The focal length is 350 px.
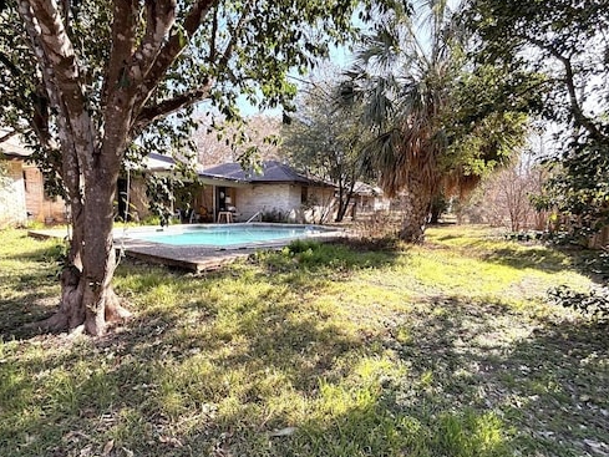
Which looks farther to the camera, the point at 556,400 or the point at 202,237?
the point at 202,237

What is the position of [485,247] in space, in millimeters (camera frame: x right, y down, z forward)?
(5631, 649, 11585)

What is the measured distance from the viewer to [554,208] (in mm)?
5353

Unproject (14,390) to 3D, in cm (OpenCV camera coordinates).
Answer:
(-231, 129, 248)

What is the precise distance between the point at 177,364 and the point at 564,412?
322cm

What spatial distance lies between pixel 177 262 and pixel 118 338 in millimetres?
2935

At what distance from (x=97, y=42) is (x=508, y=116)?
604 centimetres

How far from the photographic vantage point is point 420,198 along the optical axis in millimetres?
10597

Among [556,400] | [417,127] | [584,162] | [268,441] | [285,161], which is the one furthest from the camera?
[285,161]

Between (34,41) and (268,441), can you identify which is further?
(34,41)

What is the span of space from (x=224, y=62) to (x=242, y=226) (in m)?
13.1

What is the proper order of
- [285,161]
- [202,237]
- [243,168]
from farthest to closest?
[285,161], [202,237], [243,168]

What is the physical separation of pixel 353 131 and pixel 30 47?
971cm

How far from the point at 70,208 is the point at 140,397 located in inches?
92.3

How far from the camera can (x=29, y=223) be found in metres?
12.9

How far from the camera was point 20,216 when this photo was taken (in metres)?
12.7

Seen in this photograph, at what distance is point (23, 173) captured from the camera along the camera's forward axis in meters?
13.0

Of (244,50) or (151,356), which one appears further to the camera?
(244,50)

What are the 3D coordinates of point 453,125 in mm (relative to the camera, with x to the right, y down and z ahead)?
(2838, -1962, 7210)

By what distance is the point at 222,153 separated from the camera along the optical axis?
35.6 meters

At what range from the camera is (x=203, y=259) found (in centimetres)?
651

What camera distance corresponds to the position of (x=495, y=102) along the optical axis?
560 centimetres

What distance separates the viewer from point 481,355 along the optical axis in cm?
371
